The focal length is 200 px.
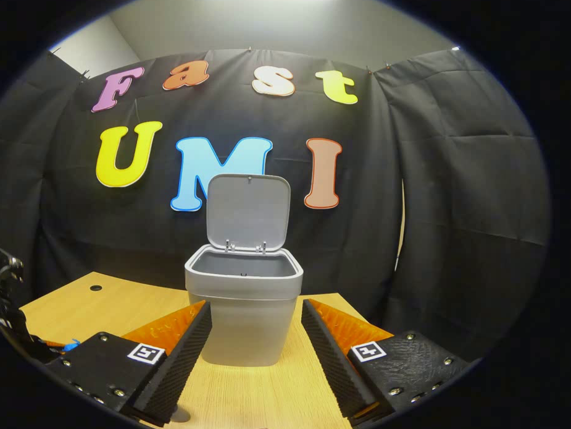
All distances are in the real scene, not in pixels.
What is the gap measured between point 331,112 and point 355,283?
33.14 inches

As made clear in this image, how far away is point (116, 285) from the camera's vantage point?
519 millimetres

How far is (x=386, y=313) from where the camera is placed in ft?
2.281

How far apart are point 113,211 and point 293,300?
728mm

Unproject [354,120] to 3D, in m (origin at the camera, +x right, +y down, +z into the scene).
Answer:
(0.319, -0.465, 0.744)

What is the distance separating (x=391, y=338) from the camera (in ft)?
0.236

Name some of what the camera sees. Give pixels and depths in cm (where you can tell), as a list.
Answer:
- paper [71,345]
- bin [244,313]: 28.5 cm

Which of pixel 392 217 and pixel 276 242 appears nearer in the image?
pixel 276 242

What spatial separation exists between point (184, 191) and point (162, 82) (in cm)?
62.0

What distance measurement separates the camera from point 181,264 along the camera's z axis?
629 mm

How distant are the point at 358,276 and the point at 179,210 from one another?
2.591 ft

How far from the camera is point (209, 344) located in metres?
0.283

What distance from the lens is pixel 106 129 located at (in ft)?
1.585

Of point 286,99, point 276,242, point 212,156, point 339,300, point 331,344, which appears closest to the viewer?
point 331,344

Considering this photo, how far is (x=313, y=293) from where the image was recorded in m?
0.795

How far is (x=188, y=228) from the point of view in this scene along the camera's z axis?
2.020ft

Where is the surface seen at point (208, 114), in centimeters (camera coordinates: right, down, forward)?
(-26.9, -43.0, 60.7)

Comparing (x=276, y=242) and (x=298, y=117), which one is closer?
(x=276, y=242)
